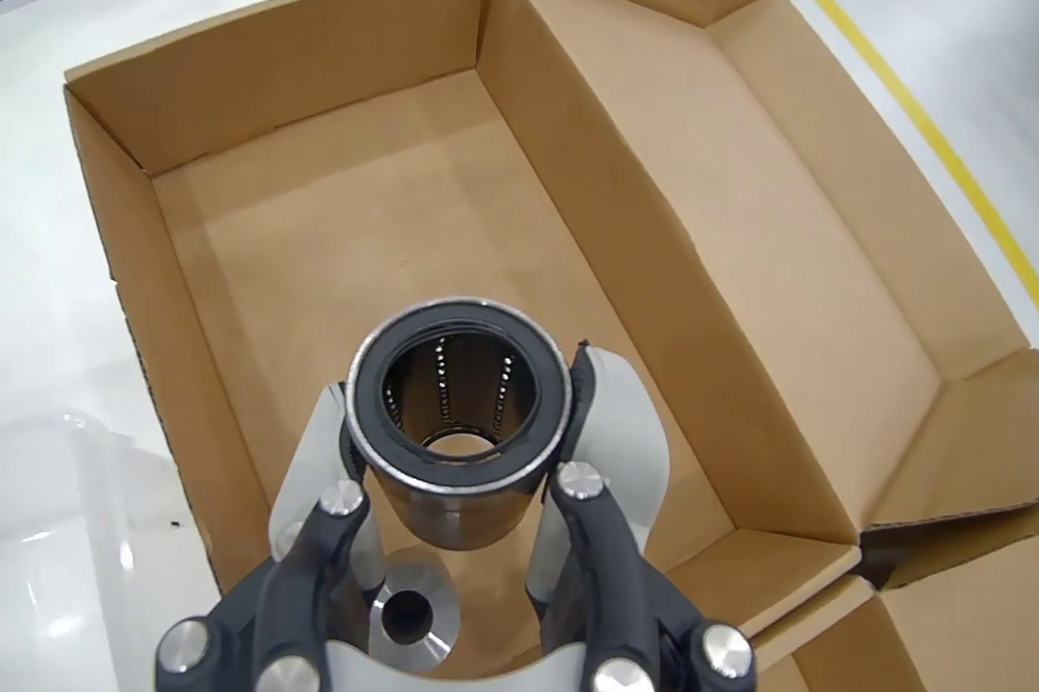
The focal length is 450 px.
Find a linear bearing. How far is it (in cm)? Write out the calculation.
Location: (452, 507)
Edge pixels: (374, 472), (563, 357)
Size in pixels = √((563 − 374)² + (472 − 357)²) = 221 px
Physical size ≈ 5.2 cm
Depth = focal length × physical size ÷ size in pixels = 450 × 5.2 ÷ 221 = 10.6 cm
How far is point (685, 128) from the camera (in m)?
0.22
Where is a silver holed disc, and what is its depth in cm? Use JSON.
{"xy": [415, 619], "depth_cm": 15.9}
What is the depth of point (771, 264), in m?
0.20
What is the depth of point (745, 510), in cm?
20.7
